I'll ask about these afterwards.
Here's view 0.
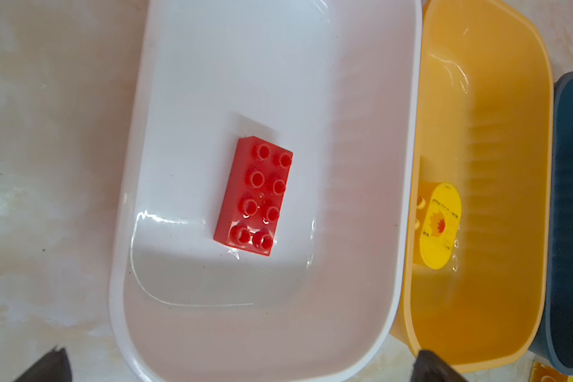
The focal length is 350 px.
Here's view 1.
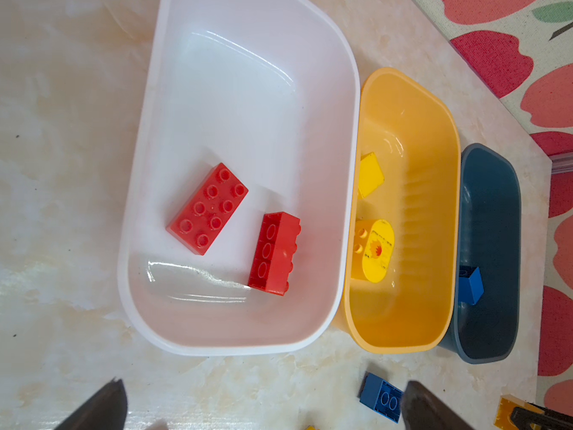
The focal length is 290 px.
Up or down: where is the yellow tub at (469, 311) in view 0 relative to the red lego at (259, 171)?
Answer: down
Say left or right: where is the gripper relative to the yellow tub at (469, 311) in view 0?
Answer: left
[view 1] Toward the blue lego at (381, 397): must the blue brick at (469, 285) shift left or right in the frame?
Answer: left
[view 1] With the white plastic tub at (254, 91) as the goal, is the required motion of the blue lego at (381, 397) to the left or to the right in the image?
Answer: left
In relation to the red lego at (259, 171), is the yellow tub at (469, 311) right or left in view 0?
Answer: right
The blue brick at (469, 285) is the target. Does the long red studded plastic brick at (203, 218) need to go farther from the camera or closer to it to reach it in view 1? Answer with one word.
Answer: farther
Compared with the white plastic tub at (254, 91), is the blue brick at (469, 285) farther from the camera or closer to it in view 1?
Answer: farther
